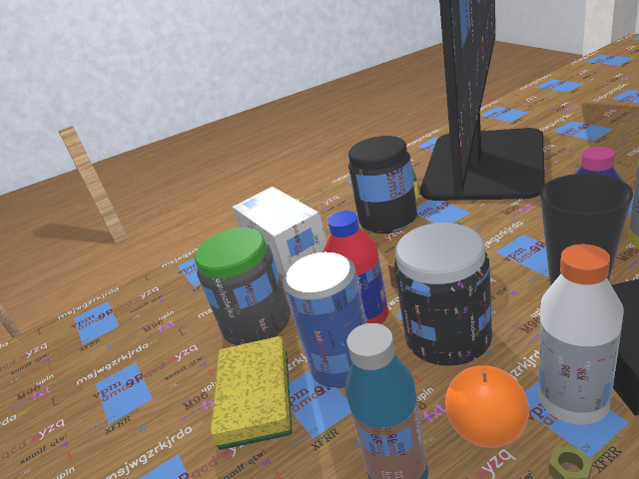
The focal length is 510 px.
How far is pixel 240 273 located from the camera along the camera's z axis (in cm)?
51.8

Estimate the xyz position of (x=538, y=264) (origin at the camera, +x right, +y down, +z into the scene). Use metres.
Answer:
(0.248, 0.029, 0.589)

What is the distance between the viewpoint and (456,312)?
451mm

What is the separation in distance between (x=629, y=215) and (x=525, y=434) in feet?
1.150

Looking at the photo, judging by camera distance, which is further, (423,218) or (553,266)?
(423,218)

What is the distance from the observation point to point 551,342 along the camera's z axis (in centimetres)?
39.0

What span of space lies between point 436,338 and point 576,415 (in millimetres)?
124

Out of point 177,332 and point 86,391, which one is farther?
point 177,332

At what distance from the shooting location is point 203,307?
651mm

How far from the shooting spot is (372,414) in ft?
1.125

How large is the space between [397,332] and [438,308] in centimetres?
10.5

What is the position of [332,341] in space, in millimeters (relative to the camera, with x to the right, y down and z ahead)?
(12, 92, 459)

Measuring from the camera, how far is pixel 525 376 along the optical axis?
46.7cm

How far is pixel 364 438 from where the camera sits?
366mm

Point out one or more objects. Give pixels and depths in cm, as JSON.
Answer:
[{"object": "monitor", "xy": [501, 151], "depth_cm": 81.5}, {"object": "jar", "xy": [243, 285], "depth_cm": 52.2}, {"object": "can", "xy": [325, 312], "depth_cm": 44.0}]

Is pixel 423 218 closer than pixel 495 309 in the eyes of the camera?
No

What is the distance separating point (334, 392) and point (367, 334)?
17.7 centimetres

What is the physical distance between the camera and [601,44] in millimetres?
2240
